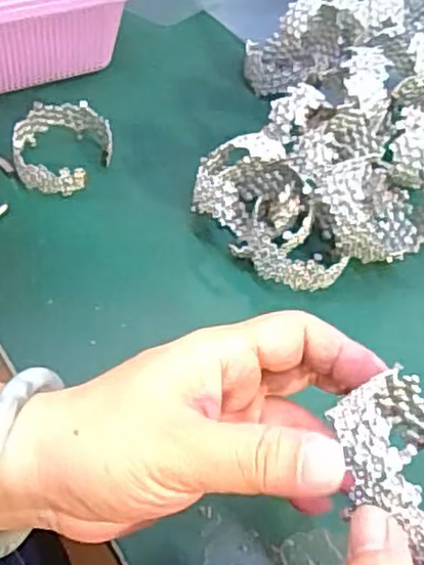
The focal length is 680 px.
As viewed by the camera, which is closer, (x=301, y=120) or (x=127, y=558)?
(x=127, y=558)

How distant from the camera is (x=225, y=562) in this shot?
0.30 meters

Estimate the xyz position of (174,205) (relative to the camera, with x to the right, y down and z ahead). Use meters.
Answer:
(-0.024, -0.051, 0.441)

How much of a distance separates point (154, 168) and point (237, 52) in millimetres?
152

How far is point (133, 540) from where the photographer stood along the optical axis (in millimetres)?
306

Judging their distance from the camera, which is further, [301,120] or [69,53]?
[69,53]

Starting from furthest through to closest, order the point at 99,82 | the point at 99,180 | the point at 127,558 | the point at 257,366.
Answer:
the point at 99,82
the point at 99,180
the point at 127,558
the point at 257,366

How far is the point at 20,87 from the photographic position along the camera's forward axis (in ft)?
1.61

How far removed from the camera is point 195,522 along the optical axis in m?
0.31

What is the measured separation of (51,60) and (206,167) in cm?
15.6

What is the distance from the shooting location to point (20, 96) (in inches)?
19.36

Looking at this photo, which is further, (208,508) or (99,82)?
(99,82)

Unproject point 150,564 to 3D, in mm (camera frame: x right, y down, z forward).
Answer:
(-27, 123, 303)

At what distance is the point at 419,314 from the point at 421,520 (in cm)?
19.6

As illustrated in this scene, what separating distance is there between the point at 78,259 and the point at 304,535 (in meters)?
0.20

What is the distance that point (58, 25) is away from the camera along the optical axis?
44.1cm

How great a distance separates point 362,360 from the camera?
256 millimetres

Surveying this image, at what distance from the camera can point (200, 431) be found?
0.22 metres

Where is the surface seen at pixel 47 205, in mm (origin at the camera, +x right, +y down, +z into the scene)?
(-105, -50, 436)

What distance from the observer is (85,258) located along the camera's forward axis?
1.354ft

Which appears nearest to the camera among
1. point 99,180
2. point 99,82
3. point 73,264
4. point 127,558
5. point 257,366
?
point 257,366

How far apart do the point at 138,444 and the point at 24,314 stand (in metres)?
0.19

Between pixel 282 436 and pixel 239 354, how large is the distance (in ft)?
0.13
